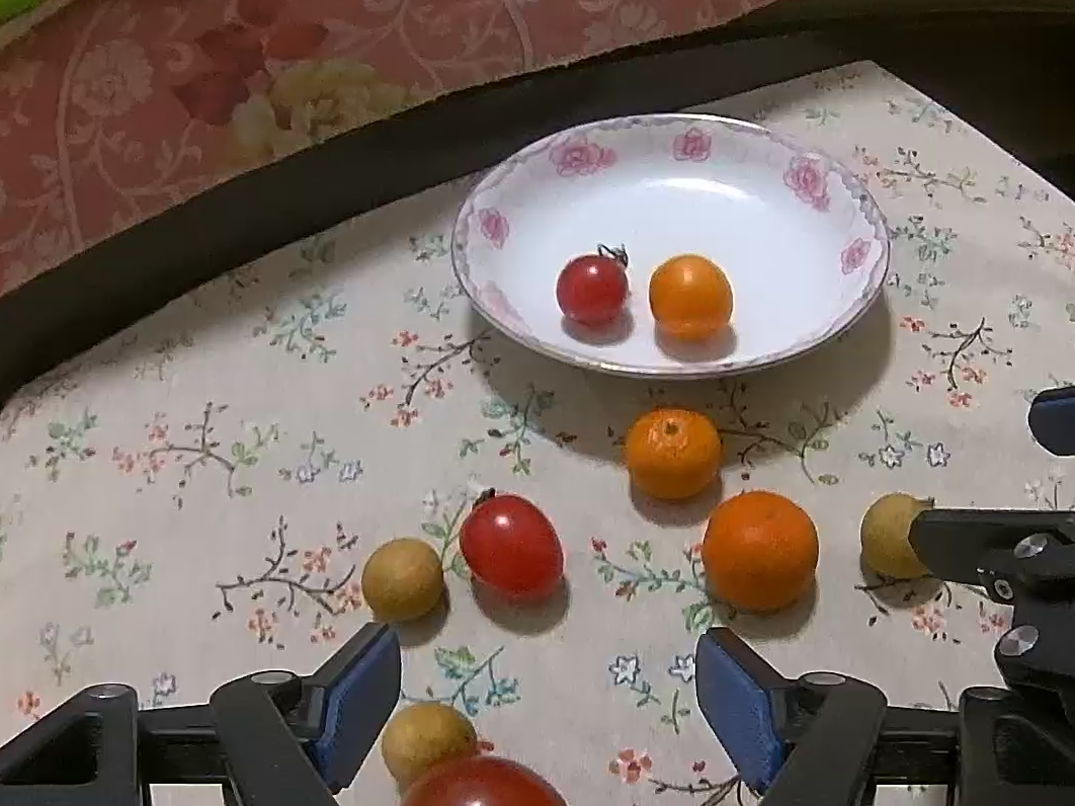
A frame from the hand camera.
Seen from the camera, does reaching the orange at pixel column 759, row 549 from its left put the hand between the cherry tomato at pixel column 506, row 540 and the orange at pixel column 759, row 549? Format: JSON
=> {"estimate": "yes"}
If a report wrongly lists one of the cherry tomato at pixel column 506, row 540 or the white flower-rimmed plate at pixel column 794, row 229 as the smaller, which one does it list? Format: JSON
=> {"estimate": "the white flower-rimmed plate"}
Pushing the orange at pixel column 759, row 549 in a straight line until it touches the cherry tomato at pixel column 506, row 540: which way does the orange at pixel column 759, row 549 travel in the camera's view, right or left? Format: JSON
=> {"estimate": "left"}
To photograph it on a seamless paper sweep, which of the orange at pixel column 759, row 549 or the white flower-rimmed plate at pixel column 794, row 229 would need the longer sheet? Format: JSON
=> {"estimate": "the white flower-rimmed plate"}
